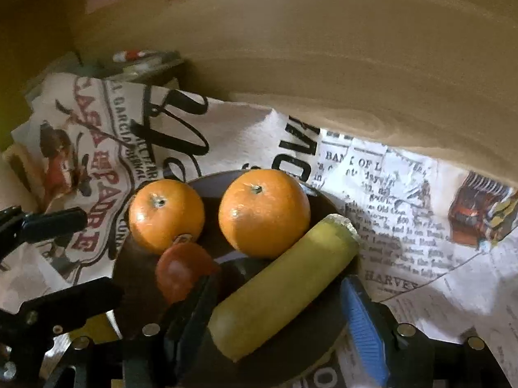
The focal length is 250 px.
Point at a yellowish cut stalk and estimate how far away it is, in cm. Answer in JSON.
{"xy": [243, 321], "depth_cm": 13.5}
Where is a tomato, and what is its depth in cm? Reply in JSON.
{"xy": [186, 262], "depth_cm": 14.6}
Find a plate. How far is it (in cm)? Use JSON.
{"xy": [309, 338], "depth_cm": 14.5}
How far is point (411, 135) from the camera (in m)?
0.222
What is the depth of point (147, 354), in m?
0.062
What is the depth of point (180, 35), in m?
0.229
